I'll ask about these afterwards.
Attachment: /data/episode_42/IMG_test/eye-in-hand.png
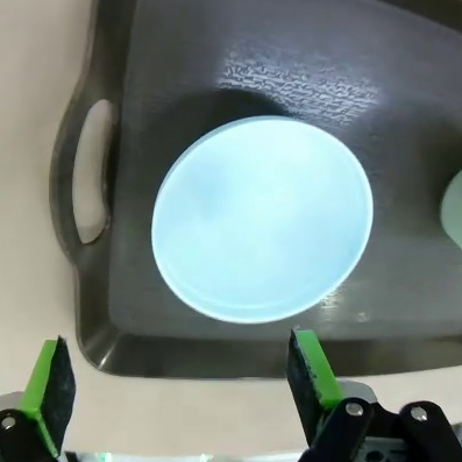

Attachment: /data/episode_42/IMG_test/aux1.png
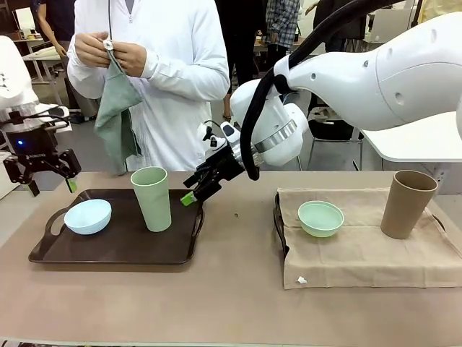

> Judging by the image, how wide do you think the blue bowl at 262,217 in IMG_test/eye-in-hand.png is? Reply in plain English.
11.4 centimeters, roughly.
